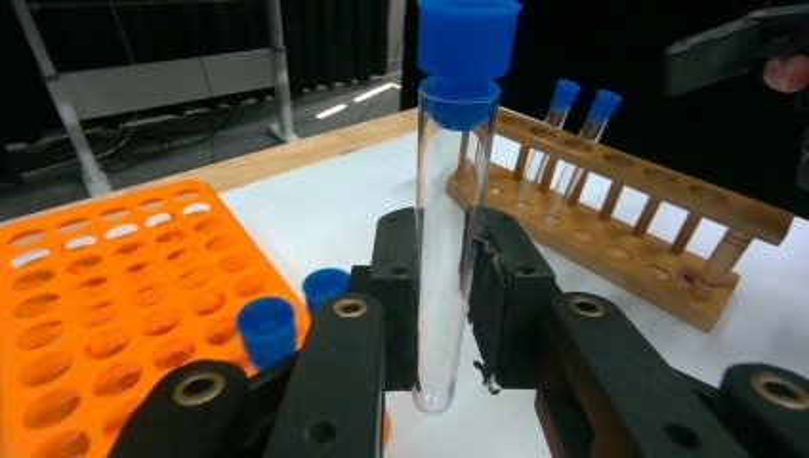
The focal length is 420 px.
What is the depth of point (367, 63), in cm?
253.1
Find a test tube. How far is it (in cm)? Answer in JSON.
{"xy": [565, 90], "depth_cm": 30.4}
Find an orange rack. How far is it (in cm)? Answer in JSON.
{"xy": [136, 270], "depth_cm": 23.3}
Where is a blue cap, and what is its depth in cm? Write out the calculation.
Location: (266, 319)
Edge pixels: (242, 342), (293, 317)
Size in the image = sqrt((293 - 242)**2 + (342 - 317)**2) = 57 px
True size ~ 1.5 cm
Distance from the camera = focal length * true size / size in the image = 420 * 1.5 / 57 = 11.1 cm
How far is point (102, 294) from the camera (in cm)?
21.3
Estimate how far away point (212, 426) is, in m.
0.051
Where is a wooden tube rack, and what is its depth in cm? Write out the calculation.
Location: (682, 281)
Edge pixels: (605, 276), (646, 163)
Size in the image = sqrt((646 - 605)**2 + (276 - 163)**2) = 120 px
True size ~ 8.9 cm
Distance from the camera = focal length * true size / size in the image = 420 * 8.9 / 120 = 31.1 cm
